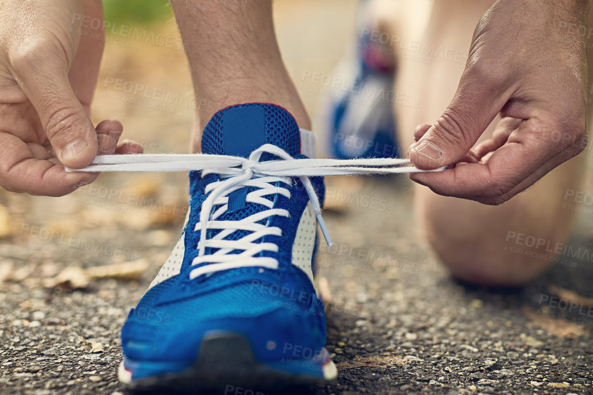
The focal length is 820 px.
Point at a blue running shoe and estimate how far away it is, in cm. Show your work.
Pixel: (237, 274)
Endpoints: (207, 387), (277, 106)
Apparent size = √((277 - 207)² + (387 - 106)²) = 290 px
Real size ≈ 15.3 cm
Depth = focal length · real size / apparent size = 820 · 15.3 / 290 = 43.3 cm
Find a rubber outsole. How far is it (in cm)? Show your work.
Pixel: (227, 370)
Endpoints: (119, 372), (335, 368)
Apparent size = √((335 - 119)² + (372 - 368)²) = 216 px
Real size ≈ 10.6 cm
Depth = focal length · real size / apparent size = 820 · 10.6 / 216 = 40.2 cm
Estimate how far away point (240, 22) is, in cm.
49.7
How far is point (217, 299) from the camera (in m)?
0.421
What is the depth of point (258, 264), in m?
0.440
